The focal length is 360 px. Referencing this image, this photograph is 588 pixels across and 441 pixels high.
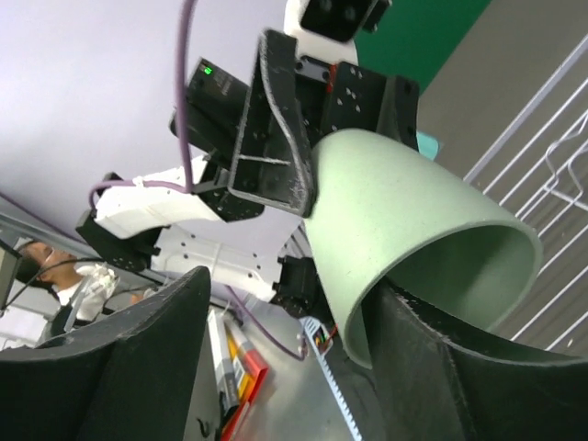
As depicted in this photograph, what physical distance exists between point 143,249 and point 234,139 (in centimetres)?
29.2

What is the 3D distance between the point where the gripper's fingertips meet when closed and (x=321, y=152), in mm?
65

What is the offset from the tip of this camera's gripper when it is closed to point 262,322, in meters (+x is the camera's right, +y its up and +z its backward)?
(-0.071, -0.214, -0.707)

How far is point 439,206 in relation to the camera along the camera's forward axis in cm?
11.3

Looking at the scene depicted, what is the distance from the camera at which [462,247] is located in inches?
6.05

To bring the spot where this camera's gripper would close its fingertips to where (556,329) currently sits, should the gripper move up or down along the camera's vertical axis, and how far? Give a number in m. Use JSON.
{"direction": "down", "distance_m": 0.089}

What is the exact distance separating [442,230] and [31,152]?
0.831 m

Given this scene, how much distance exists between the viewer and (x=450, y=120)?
0.638 meters

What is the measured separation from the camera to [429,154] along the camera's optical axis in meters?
0.638

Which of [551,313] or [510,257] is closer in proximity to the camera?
[510,257]

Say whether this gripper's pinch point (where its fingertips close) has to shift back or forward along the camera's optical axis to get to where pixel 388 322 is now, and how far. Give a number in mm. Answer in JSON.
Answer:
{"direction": "back", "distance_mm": 42}

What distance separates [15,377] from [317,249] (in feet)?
0.372

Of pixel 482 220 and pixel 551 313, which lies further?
pixel 551 313

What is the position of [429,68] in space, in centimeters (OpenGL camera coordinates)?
(27.7, 31.6, -72.8)

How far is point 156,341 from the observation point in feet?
0.287

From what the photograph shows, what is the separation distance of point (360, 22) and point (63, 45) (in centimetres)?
64.2

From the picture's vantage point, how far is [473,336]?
0.078m

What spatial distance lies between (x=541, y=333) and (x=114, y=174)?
1.824ft

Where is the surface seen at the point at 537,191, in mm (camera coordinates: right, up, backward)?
(306, 40, -448)

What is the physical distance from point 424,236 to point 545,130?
493mm

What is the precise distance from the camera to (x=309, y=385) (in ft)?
2.063

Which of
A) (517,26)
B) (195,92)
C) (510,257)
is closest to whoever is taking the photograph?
(510,257)

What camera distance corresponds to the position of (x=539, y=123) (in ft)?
1.598

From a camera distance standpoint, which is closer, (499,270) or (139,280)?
(499,270)

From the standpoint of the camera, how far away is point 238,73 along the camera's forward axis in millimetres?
741

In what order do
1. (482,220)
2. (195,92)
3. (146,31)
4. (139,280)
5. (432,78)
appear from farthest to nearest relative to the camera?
(139,280), (432,78), (146,31), (195,92), (482,220)

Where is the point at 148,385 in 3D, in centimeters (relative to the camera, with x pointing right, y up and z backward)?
(-3.4, -3.8, -8.3)
